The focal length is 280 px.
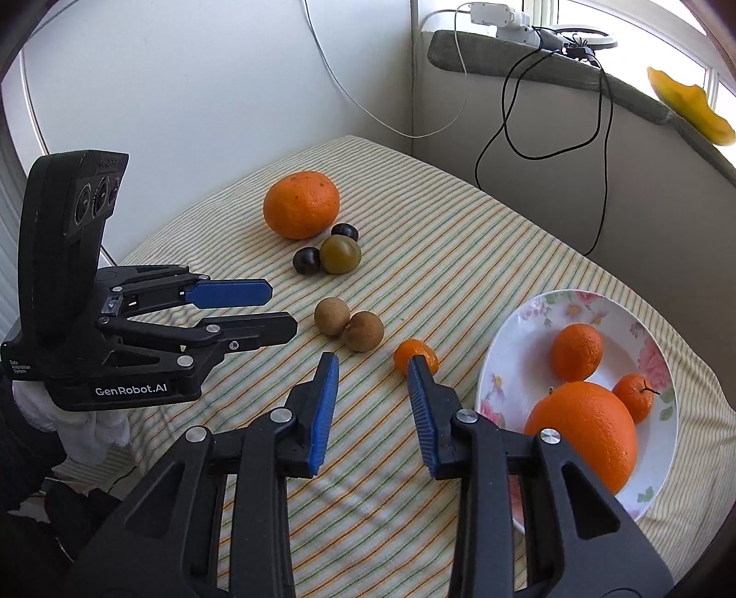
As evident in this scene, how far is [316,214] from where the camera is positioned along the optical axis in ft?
0.786

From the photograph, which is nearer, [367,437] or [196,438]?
[196,438]

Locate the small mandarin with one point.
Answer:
[414, 350]

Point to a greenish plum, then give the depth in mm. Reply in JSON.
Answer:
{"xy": [340, 254], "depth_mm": 225}

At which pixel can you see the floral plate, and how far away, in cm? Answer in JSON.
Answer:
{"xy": [520, 340], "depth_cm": 16.1}

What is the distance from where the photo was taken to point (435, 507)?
0.120m

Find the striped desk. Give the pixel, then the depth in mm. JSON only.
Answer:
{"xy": [483, 239], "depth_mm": 252}

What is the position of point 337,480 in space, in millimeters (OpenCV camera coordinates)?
(-18, 109, 135)

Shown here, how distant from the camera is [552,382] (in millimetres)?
157

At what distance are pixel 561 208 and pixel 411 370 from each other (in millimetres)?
444

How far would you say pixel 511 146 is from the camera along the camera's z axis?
1.212ft

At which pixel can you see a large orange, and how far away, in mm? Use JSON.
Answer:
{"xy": [301, 204], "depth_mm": 232}

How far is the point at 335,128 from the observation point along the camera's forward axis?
0.426 m

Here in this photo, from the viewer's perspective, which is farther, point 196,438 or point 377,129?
point 377,129

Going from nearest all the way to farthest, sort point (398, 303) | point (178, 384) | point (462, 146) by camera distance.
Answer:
point (178, 384), point (398, 303), point (462, 146)

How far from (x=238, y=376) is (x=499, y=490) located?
7.08 inches

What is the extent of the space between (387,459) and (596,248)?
46.9cm

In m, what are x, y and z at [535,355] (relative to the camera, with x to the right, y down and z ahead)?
(0.111, 0.044, 0.163)

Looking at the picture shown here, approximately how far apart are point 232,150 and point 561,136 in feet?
1.604

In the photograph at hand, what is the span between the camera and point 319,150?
39.9 centimetres

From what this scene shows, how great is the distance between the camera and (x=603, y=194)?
30.6 cm

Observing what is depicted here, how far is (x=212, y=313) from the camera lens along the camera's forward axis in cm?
21.3
